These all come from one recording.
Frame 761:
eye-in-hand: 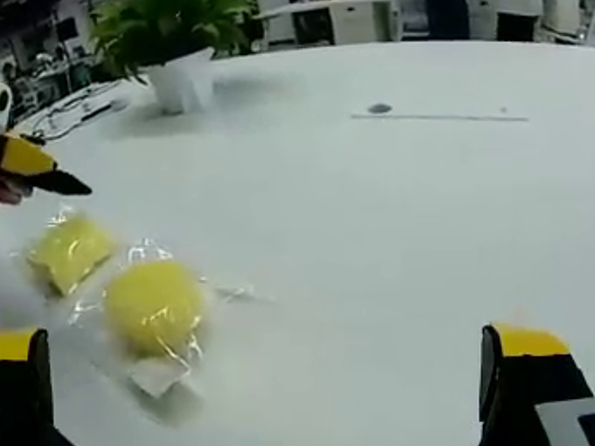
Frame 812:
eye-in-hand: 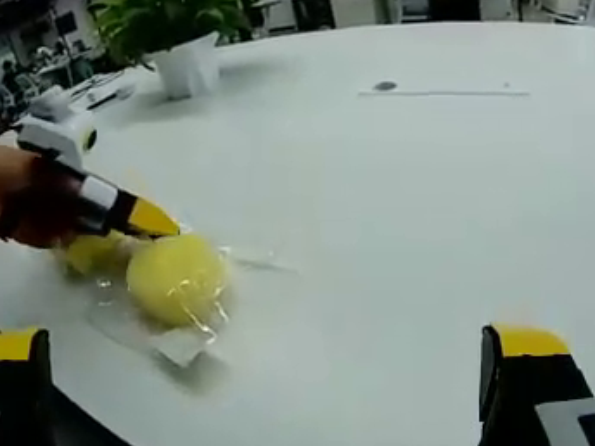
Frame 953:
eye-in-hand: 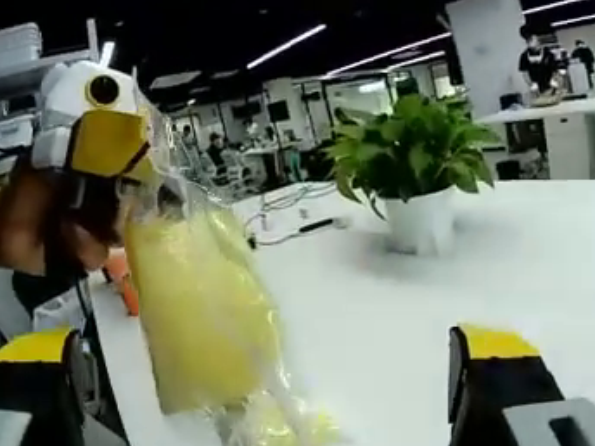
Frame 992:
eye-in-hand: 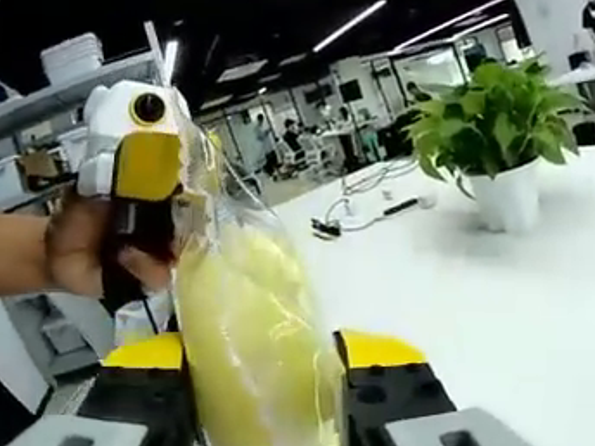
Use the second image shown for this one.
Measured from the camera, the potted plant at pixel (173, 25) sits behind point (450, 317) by 16.5 in.
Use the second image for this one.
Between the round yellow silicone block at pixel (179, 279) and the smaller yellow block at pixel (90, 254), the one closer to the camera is the round yellow silicone block.
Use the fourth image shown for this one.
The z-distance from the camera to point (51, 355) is 85.2 in.
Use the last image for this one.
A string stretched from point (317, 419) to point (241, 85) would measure 235.2 in.
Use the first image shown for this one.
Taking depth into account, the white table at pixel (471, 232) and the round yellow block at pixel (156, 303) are 11.0 in apart.
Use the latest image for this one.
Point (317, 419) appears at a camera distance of 3.4 in.
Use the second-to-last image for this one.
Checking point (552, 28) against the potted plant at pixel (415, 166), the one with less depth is the potted plant at pixel (415, 166).
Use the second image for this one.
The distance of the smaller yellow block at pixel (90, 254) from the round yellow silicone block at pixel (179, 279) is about 6.3 in.
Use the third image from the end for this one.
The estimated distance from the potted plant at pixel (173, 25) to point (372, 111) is 18.2 in.
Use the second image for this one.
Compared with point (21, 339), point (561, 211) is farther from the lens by 7.6 in.
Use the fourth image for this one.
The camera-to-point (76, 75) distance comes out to 73.7 in.
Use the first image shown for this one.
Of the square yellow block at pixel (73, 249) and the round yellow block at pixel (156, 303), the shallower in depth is the round yellow block.
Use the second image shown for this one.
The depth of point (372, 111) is 21.0 in.
